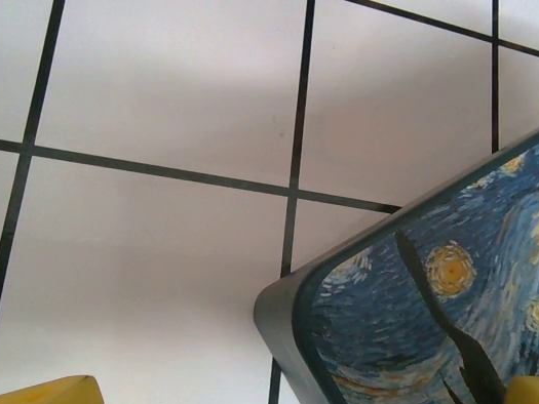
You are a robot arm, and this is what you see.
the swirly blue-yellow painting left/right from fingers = 55 millimetres to the right
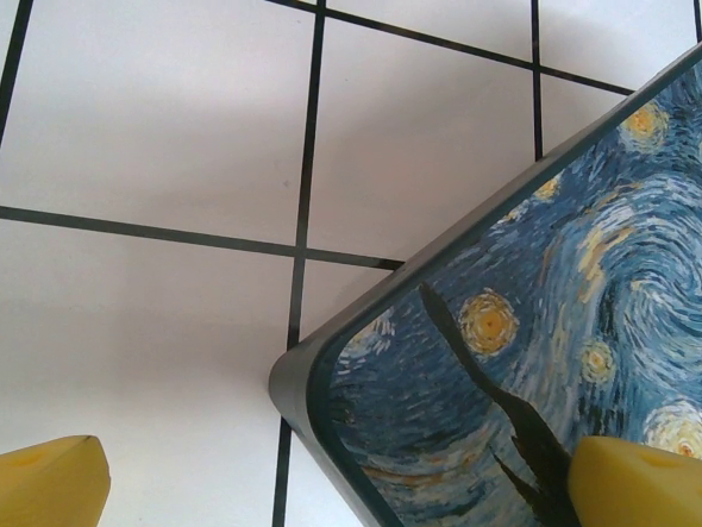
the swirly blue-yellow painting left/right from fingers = 52 millimetres to the right
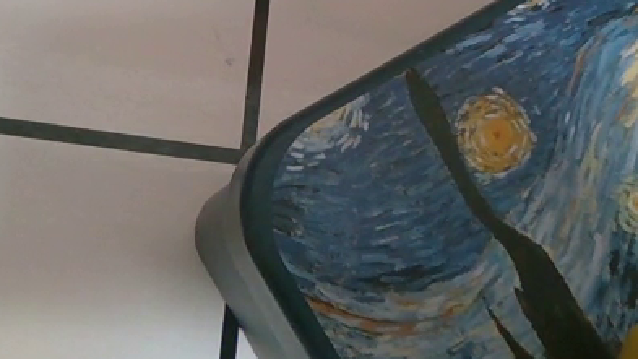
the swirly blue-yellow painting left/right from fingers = 52 millimetres to the right
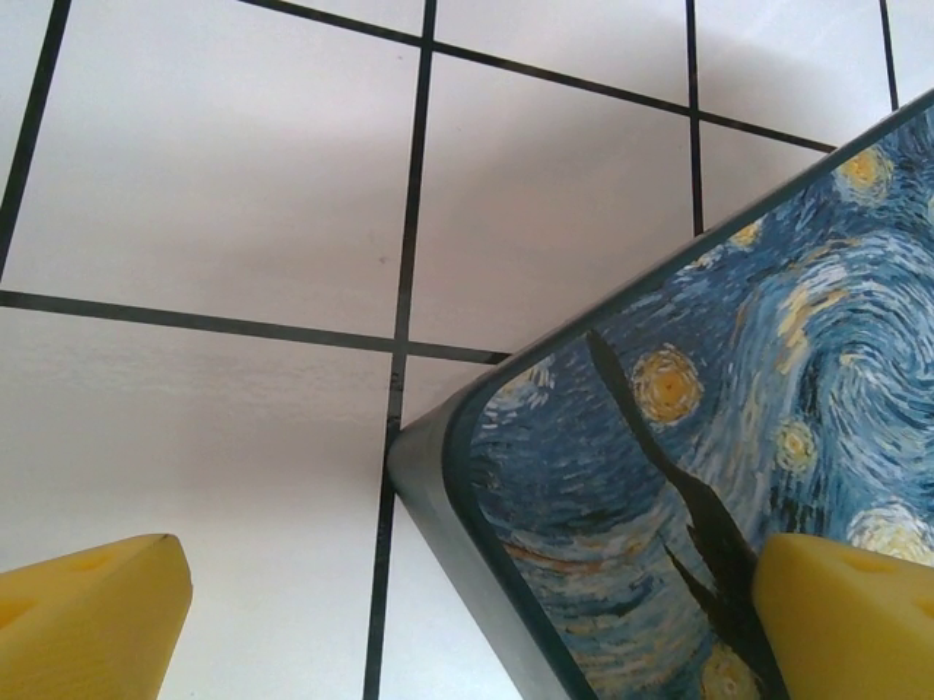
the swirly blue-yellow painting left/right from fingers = 54 millimetres to the right
